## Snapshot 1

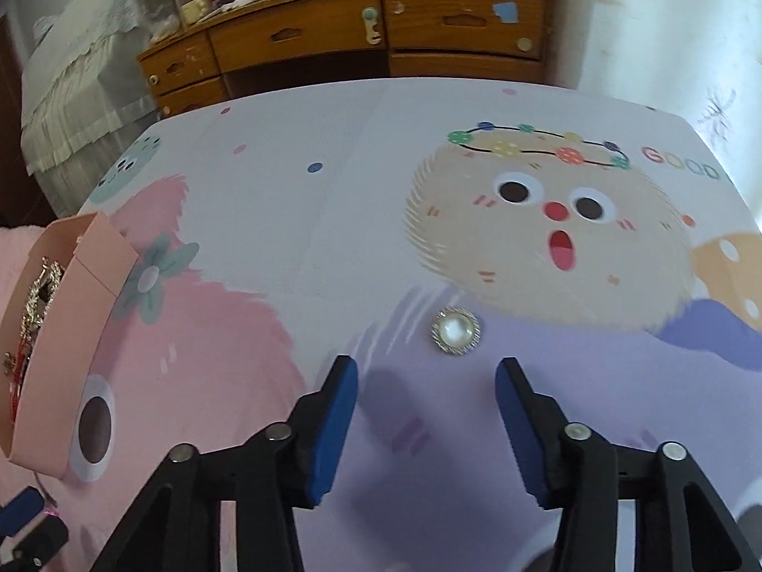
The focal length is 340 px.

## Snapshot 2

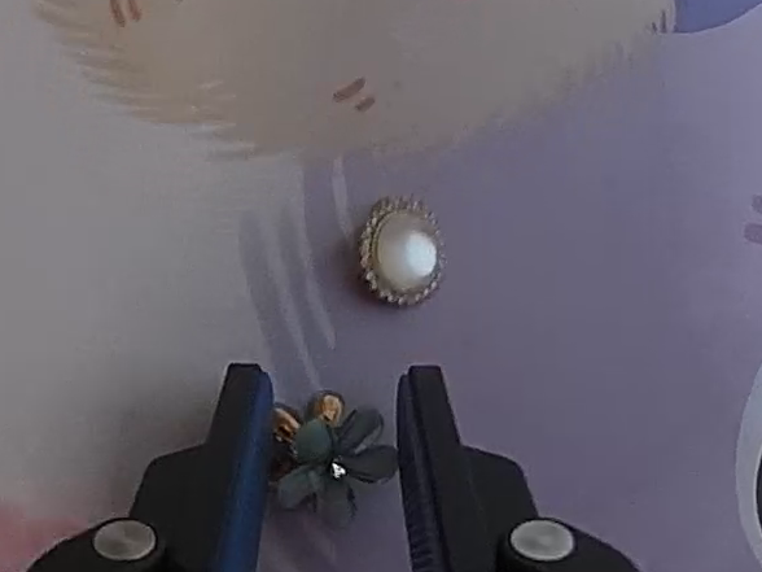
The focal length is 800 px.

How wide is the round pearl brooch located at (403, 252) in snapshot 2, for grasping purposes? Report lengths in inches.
0.6
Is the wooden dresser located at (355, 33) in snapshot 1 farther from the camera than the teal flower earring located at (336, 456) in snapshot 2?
Yes
